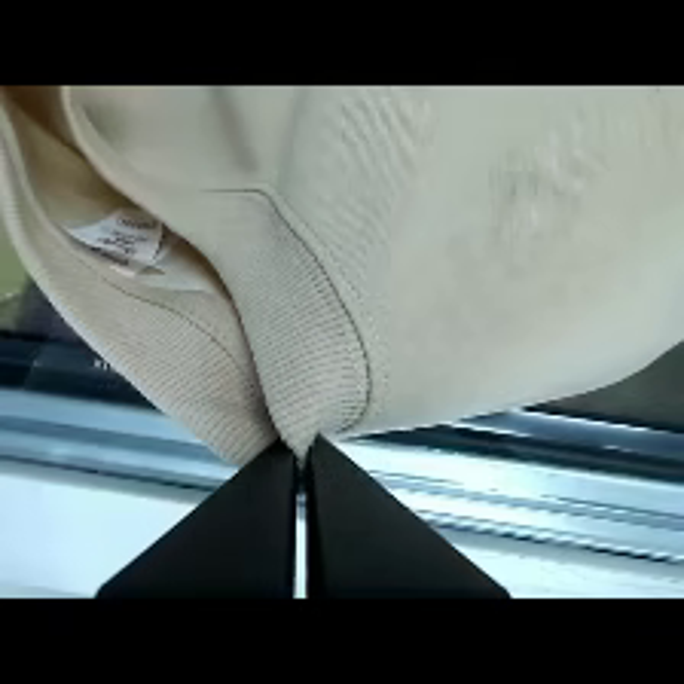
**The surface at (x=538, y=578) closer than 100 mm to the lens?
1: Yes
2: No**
2: No

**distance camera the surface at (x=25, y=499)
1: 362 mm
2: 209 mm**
1: 362 mm

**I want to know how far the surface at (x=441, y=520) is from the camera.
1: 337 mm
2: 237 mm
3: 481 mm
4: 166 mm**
1: 337 mm

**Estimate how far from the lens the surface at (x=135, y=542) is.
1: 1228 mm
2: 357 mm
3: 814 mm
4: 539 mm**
2: 357 mm

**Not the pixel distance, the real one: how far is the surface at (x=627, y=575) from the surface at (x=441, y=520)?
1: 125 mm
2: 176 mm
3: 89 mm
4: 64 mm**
3: 89 mm

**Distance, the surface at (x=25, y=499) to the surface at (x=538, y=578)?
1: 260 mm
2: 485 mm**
1: 260 mm

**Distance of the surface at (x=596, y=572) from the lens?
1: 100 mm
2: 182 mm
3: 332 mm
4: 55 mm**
3: 332 mm

